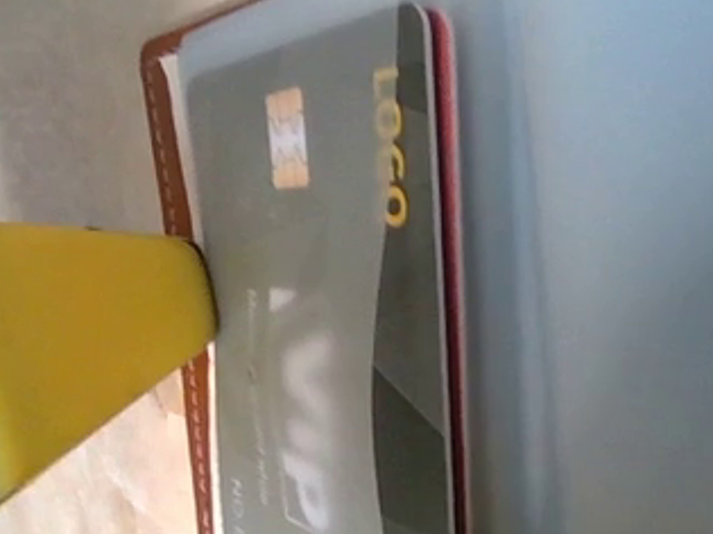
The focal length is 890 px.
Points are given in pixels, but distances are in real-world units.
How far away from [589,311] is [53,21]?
130 mm

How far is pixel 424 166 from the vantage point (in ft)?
0.28

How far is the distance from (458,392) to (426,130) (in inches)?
1.01

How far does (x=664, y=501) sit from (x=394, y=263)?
3.5 centimetres

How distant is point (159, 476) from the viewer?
174 millimetres

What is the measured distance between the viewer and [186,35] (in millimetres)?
131

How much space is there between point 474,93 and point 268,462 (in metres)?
0.06

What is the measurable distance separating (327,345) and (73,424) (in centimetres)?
3.4

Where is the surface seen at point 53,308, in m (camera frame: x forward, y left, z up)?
(0.113, 0.037, -0.005)

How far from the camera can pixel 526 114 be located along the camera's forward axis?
8.2 cm

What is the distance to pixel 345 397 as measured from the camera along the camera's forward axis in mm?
102

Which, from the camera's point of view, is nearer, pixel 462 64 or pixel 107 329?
pixel 462 64

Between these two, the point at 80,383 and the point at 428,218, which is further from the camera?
the point at 80,383

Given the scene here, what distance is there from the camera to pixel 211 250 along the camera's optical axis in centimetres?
12.9

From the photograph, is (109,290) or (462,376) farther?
(109,290)

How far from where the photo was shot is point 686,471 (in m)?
0.07

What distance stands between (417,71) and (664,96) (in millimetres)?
24

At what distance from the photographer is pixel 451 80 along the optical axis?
0.278 ft

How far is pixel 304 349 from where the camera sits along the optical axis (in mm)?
109

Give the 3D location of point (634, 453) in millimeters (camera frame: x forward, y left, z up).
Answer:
(78, -25, -17)

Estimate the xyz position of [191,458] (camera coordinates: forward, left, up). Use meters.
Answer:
(0.154, 0.028, -0.033)
